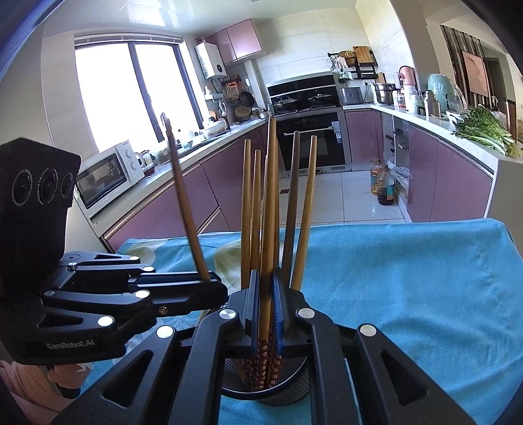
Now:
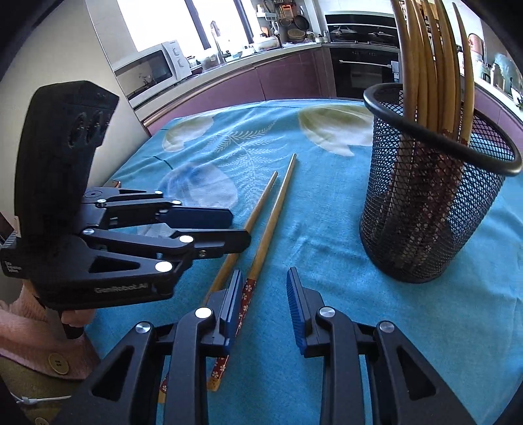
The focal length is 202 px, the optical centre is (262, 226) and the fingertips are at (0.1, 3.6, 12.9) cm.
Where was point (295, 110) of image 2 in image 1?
[212, 252]
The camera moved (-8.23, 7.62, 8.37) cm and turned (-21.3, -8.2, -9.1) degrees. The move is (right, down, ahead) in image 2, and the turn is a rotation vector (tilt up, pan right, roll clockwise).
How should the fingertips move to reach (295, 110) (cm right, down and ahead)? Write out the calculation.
In image 1: (212, 252)
Lens distortion: too large to triangulate
Depth ≈ 26.1 cm
Right of the camera ≈ 4.9 cm
Down from the camera ≈ -17.2 cm
From the fingertips = (right, down, depth) - fingertips = (4.9, -17.2, 26.1) - (0.1, 3.6, 12.9) = (4.8, -20.8, 13.2) cm
If I closed now, would that point be between the fingertips? no
